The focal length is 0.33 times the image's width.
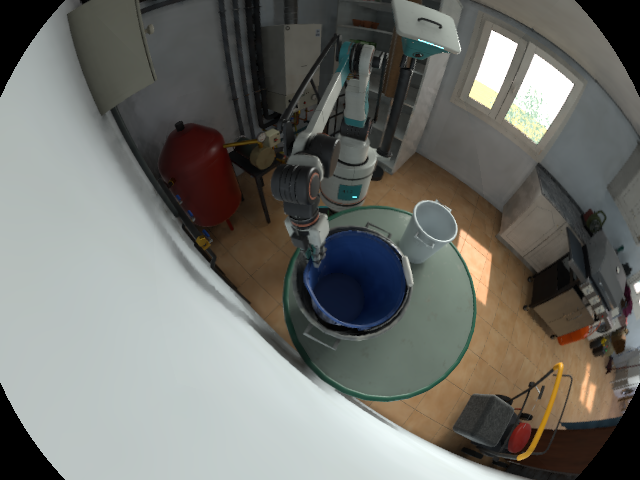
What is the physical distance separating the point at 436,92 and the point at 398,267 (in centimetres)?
243.2

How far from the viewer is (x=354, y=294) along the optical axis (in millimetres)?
789

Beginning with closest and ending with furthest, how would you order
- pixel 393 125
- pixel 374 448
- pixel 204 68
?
pixel 374 448
pixel 393 125
pixel 204 68

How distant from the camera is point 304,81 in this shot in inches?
14.95

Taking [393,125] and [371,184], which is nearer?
[393,125]

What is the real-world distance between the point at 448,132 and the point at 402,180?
96.1cm

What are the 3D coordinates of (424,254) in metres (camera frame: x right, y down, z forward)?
(0.463, 0.064, 0.856)

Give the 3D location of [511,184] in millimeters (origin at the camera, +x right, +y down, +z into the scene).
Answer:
(2434, -705, 1833)

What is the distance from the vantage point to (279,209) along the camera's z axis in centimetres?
197.8

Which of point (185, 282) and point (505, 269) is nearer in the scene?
point (185, 282)

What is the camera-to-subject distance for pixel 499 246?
1.87 metres

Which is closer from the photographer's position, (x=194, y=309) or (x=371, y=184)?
(x=194, y=309)

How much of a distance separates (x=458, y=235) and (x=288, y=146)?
2160mm

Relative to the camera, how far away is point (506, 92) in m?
1.19

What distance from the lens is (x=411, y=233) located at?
2.752ft

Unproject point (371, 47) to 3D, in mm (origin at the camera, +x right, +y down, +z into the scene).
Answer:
(145, -540, 405)

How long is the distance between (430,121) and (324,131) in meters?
1.49

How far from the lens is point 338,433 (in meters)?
0.16

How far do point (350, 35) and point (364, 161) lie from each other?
189.4 centimetres

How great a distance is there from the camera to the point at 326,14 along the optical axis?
137.7cm

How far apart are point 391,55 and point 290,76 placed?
0.88m

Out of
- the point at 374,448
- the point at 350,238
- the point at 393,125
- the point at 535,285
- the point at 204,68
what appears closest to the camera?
the point at 374,448

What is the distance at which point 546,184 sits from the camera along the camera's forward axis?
1224mm
